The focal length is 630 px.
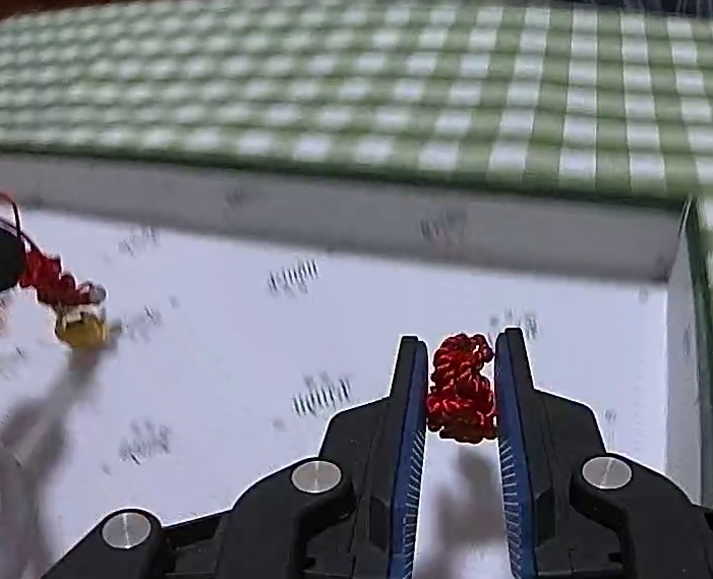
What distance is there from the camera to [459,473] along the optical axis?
6.46 inches

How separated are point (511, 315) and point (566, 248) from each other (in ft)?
0.091

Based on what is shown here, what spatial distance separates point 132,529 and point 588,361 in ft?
0.467

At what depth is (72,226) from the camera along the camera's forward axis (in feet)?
0.849

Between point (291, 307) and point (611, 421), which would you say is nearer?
point (611, 421)

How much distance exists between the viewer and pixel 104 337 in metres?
0.214

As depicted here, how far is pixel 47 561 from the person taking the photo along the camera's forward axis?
16.6 centimetres

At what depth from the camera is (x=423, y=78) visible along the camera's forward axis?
31.1 cm

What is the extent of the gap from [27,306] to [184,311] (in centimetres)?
7.8

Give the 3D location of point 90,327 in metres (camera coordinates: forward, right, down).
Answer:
(0.203, -0.093, 0.015)

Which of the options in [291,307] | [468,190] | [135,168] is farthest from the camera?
[135,168]

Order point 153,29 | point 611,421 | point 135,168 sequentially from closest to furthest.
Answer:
point 611,421 < point 135,168 < point 153,29

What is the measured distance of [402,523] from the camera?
0.249 feet

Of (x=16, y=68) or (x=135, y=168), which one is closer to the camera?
(x=135, y=168)

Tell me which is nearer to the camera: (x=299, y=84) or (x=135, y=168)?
(x=135, y=168)

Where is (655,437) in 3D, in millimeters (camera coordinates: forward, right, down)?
(156, 81, 43)

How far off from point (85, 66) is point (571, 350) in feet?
1.264

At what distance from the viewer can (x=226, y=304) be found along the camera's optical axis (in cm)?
21.6

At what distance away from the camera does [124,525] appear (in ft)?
0.235

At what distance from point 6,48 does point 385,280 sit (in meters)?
0.466

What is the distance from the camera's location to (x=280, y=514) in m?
0.074

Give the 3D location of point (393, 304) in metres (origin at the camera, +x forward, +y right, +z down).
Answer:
(0.203, 0.012, 0.005)
